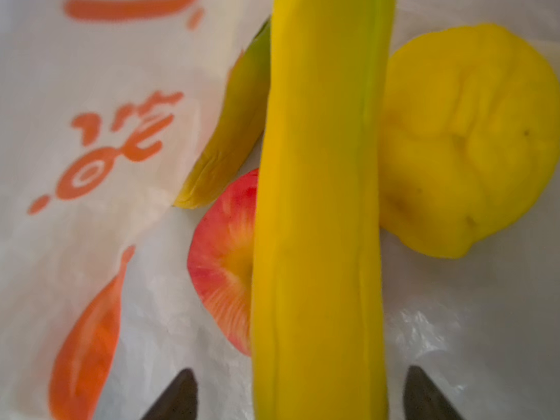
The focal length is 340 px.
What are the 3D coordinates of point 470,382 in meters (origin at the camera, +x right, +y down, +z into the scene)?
(0.077, 0.064, 0.137)

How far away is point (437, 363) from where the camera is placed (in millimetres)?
143

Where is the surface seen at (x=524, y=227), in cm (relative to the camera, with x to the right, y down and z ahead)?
(9.8, 0.6, 13.2)

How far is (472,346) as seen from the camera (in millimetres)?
138

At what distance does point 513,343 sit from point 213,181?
0.145 meters

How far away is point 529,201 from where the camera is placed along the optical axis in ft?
0.370

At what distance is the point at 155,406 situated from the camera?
0.270ft

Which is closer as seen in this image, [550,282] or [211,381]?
[550,282]

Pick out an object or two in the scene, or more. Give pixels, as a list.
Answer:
- banana (323, 152)

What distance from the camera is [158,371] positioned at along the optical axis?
202 mm

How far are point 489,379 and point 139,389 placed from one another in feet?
0.591

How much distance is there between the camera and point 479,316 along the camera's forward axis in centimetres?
13.7

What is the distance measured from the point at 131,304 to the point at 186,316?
0.041m

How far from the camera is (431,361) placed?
0.144 m

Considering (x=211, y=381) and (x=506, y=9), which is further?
(x=211, y=381)

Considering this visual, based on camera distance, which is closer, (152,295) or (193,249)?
(193,249)

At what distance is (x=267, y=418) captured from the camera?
0.071 meters

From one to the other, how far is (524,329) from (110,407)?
222 mm
